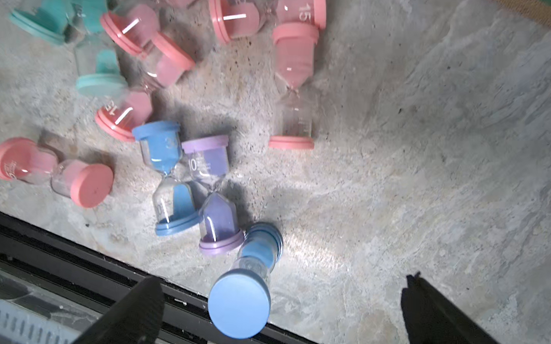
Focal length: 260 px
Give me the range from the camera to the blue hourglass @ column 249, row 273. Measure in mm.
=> around 202 mm
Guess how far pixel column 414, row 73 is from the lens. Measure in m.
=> around 0.251 m
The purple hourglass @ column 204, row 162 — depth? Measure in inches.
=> around 9.9 in
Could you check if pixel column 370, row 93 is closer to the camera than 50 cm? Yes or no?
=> yes
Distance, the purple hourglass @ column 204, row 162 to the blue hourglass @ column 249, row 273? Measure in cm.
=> around 10.7 cm
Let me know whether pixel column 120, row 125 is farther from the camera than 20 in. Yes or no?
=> no
